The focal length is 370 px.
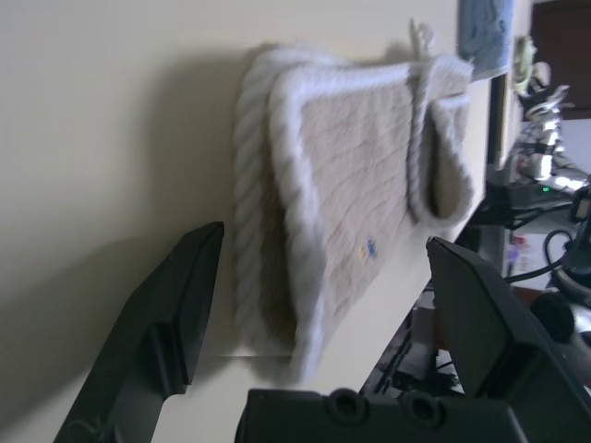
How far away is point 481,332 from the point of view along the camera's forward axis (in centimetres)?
8.9

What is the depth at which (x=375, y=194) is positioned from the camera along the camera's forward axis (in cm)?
20.6

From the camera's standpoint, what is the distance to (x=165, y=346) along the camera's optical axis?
3.17 inches

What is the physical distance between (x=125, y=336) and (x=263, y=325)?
0.072 m

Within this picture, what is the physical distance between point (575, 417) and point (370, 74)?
157mm

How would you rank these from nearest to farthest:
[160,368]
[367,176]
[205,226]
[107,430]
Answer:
[107,430] → [160,368] → [205,226] → [367,176]

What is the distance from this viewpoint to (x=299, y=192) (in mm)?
104

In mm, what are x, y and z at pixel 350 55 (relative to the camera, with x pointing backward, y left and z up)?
(-202, -30, 93)

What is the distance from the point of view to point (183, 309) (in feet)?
0.271

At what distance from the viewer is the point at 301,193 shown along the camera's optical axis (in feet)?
0.343

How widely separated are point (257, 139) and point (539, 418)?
110 mm

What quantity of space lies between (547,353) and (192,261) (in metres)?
0.083

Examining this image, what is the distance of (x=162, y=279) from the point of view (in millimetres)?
88

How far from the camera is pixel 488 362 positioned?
0.085 metres

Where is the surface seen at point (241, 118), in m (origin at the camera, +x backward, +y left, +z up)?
(-0.130, 0.019, 0.038)

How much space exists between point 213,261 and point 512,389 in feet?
0.278

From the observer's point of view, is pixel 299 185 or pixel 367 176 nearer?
pixel 299 185

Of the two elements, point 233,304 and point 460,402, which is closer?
point 460,402

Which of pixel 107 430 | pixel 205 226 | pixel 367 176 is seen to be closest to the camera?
pixel 107 430

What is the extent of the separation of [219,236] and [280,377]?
8.3 cm

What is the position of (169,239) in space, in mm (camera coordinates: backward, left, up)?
(-114, 39, -5)

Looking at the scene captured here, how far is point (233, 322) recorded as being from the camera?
5.58 inches
